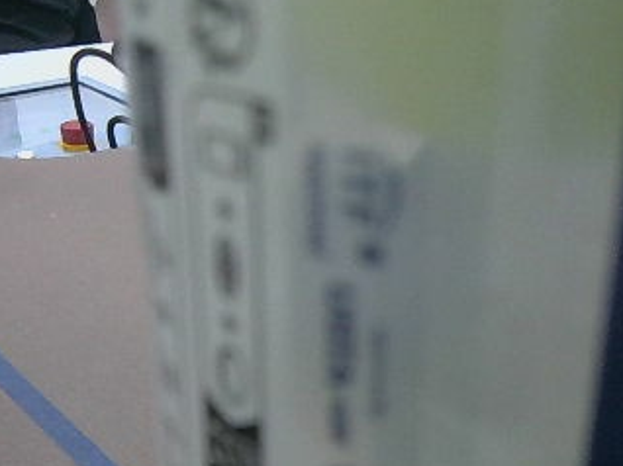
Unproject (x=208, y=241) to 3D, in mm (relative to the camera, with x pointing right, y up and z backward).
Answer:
(-8, -1, -76)

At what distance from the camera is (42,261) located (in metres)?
0.469

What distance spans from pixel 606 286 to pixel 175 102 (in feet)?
0.122

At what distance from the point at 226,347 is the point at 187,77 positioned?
0.023 m

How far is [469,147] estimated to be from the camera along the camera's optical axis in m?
0.062

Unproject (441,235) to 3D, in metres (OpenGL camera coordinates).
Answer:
(0.009, 0.000, -0.063)

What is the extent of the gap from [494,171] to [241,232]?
2.2 centimetres

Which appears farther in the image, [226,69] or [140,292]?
[140,292]

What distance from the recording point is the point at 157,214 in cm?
8.1

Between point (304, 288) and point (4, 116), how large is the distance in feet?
2.992

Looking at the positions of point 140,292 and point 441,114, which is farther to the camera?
point 140,292

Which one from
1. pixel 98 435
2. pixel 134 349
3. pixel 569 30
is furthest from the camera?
pixel 134 349

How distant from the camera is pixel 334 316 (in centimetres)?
7.2

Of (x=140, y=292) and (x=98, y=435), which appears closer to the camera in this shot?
(x=98, y=435)

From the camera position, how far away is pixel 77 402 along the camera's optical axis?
358 millimetres

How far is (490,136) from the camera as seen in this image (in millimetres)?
61

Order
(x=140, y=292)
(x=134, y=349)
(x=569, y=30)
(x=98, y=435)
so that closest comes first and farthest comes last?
(x=569, y=30)
(x=98, y=435)
(x=134, y=349)
(x=140, y=292)

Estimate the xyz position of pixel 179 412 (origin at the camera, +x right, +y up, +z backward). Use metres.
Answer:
(-0.012, -0.017, -0.085)

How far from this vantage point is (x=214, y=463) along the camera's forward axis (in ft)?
0.274

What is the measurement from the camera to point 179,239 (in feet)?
0.255

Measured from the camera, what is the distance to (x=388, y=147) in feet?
0.220

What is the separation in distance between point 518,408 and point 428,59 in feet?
0.084
